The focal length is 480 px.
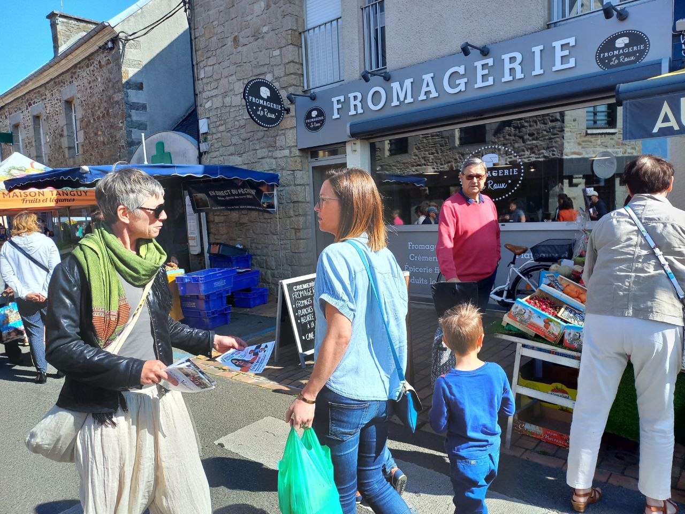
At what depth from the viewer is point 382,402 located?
6.68 feet

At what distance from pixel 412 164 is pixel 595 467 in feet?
19.3

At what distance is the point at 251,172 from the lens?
8.37 meters

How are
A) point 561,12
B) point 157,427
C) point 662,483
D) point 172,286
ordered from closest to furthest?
point 157,427 → point 662,483 → point 561,12 → point 172,286

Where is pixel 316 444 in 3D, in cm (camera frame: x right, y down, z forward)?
(-11, 75, 193)

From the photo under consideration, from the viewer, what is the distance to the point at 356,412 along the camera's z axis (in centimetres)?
197

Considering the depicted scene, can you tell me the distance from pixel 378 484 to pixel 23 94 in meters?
20.3

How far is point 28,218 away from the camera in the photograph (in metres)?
5.45

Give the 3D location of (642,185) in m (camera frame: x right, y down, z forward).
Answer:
(1.60, -0.38, 2.57)

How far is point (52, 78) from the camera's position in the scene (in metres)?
15.2

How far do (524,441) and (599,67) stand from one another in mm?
4425

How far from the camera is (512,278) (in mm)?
6621

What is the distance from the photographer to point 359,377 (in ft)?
6.44

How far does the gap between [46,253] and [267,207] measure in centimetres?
392

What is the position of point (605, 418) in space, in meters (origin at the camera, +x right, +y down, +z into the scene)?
(1.42, 0.87, 2.59)

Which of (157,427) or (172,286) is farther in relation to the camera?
(172,286)

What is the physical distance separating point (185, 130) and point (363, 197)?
11.4 m

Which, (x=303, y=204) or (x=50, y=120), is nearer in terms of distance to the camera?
(x=303, y=204)

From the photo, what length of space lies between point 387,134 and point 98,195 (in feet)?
20.3

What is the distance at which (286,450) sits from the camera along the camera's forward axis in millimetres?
1971

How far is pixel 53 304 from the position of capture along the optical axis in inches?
70.3

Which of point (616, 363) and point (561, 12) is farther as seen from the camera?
point (561, 12)

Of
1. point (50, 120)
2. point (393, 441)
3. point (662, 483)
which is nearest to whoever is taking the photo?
point (662, 483)
